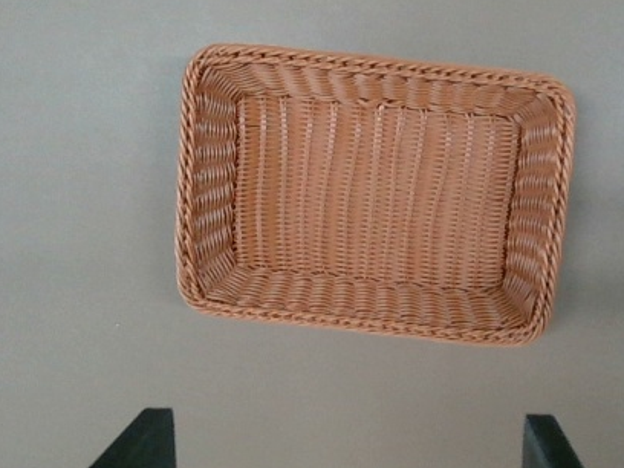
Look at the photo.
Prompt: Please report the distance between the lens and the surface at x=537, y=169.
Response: I'd say 52.4 cm.

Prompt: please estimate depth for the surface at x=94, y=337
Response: It's about 65.5 cm away.

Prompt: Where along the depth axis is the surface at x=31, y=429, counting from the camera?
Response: I'd say 68.3 cm.

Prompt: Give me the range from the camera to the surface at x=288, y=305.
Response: Looks like 56.8 cm.

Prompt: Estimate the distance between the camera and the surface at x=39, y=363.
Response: 66.8 cm.

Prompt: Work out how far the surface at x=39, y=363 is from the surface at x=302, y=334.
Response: It comes to 28.4 cm.

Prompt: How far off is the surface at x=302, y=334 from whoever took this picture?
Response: Roughly 62.0 cm from the viewpoint.

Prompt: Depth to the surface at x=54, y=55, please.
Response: I'd say 61.1 cm.

